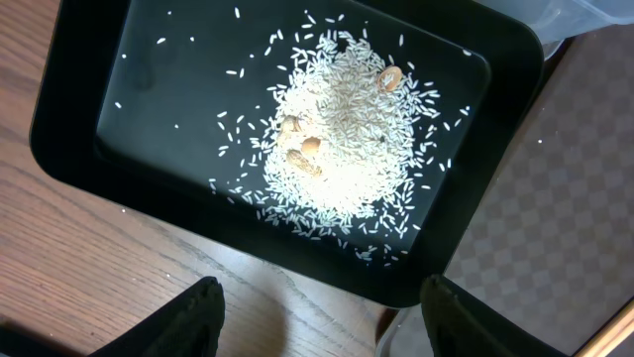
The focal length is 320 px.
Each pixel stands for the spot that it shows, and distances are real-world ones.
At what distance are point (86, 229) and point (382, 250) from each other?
229 millimetres

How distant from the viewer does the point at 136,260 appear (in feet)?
0.823

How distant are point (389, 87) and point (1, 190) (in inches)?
11.81

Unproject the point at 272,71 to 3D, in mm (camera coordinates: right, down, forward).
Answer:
(-32, -73, 220)

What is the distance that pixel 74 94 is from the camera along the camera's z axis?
20.7 cm

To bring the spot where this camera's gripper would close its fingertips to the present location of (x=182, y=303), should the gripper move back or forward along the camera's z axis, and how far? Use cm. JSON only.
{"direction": "back", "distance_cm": 2.0}

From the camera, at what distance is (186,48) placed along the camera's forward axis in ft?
0.719

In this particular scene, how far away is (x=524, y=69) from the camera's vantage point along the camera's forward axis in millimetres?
191

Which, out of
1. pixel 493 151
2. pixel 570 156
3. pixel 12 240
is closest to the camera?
pixel 493 151

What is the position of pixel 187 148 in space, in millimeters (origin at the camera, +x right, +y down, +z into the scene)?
(-95, -22, 231)

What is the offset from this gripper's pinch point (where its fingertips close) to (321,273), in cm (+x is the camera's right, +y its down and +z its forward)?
(0.2, 2.8, 11.7)

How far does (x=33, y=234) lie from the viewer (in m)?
0.249

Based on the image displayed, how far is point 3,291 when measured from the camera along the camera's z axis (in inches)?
10.16

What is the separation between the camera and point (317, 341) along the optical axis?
260 mm

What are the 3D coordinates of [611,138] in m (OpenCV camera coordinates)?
(0.206, -0.029, 0.224)

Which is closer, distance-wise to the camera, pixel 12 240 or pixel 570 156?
pixel 570 156

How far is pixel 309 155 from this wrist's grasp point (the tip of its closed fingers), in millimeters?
141

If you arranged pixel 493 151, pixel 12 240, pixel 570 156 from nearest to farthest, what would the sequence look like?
pixel 493 151
pixel 570 156
pixel 12 240

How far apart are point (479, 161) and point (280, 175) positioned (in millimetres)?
135

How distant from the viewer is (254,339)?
0.261 m

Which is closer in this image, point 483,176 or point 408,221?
point 483,176

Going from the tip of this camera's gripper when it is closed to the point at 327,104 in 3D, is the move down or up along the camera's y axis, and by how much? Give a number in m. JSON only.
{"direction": "up", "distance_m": 0.085}

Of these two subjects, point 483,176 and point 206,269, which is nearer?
point 483,176

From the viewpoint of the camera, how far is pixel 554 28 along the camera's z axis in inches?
8.08

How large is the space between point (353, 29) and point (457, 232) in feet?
0.494

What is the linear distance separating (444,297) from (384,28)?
0.617ft

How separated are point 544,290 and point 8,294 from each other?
0.425m
